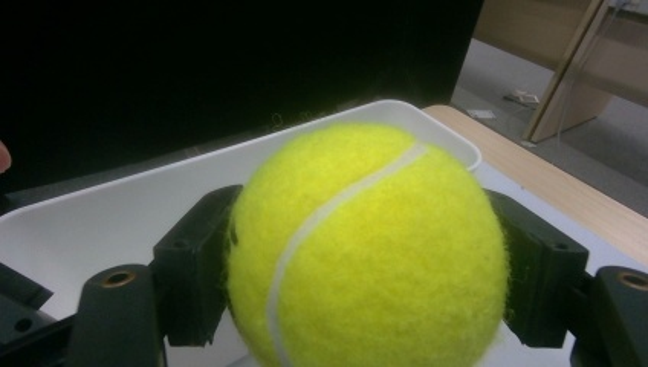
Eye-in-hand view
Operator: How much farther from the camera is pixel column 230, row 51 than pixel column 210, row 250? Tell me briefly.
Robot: About 100.1 centimeters further away.
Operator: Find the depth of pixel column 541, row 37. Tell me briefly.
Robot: Its depth is about 142.2 centimeters.
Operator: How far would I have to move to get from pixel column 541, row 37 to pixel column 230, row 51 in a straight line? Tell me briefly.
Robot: They're about 131.2 centimeters apart.
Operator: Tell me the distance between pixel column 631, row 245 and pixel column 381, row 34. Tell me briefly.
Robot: Approximately 114.9 centimeters.
